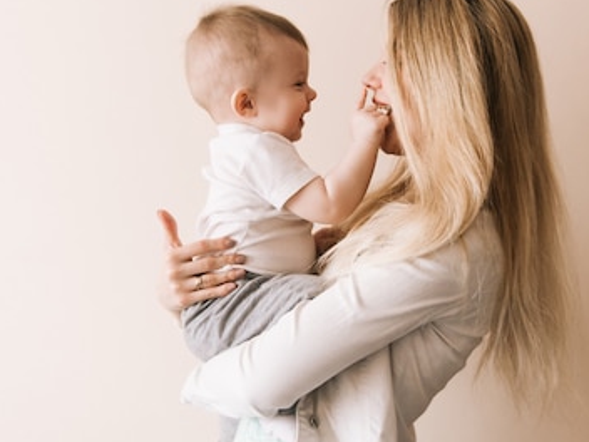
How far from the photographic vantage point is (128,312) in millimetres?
2196

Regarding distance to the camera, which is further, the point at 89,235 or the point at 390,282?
the point at 89,235

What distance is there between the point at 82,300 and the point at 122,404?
0.24m

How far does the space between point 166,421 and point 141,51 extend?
80cm

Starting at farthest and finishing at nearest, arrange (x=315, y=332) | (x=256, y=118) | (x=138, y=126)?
1. (x=138, y=126)
2. (x=256, y=118)
3. (x=315, y=332)

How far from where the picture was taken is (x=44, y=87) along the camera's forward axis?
2.17m

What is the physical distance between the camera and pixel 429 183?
1502 mm

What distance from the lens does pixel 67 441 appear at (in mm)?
2230

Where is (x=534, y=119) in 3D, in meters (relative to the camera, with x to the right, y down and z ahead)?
(0.37, -0.16, 1.56)

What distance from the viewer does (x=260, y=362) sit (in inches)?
55.9

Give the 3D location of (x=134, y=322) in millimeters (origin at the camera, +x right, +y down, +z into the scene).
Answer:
(-340, 216, 2198)

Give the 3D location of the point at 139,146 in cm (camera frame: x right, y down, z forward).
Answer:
(-33, -16, 217)

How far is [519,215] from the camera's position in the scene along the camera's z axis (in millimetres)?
1559

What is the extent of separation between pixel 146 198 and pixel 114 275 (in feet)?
0.58

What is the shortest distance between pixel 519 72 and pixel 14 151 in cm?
114

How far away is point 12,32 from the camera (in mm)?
2161

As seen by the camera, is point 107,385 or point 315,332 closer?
point 315,332

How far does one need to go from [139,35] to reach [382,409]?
3.49ft

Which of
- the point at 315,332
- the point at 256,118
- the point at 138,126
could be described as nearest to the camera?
the point at 315,332

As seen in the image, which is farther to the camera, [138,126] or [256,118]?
[138,126]

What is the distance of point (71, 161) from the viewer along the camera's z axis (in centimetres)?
218

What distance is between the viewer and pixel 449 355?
1521mm

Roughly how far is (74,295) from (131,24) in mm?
588
